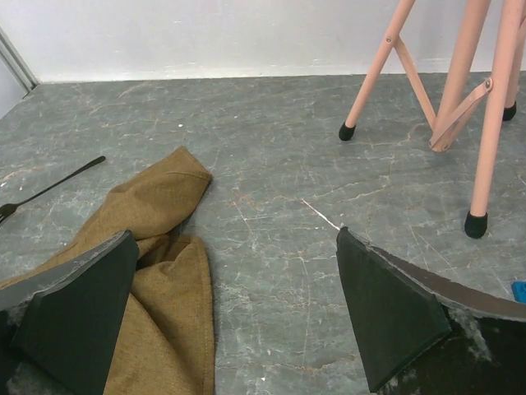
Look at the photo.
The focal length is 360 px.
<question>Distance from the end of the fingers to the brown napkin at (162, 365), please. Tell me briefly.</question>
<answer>Right now, the brown napkin at (162, 365) is 0.227 metres from the gripper tips.</answer>
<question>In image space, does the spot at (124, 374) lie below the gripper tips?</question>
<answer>Yes.</answer>
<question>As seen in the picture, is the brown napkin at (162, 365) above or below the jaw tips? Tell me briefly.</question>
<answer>The brown napkin at (162, 365) appears below the jaw tips in the picture.</answer>
